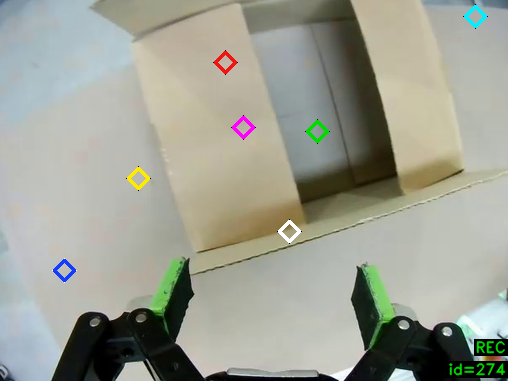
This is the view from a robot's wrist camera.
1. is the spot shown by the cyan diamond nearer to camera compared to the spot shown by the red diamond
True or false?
False
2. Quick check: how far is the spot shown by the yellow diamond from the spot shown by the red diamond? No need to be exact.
8 inches
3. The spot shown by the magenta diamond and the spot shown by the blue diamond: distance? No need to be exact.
15 inches
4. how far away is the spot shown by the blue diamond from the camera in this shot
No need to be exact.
17 inches
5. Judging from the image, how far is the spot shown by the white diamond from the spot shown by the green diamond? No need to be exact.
7 inches
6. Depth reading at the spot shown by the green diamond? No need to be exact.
16 inches
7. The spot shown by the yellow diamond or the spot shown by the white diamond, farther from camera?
The spot shown by the yellow diamond
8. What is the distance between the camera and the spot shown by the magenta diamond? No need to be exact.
12 inches
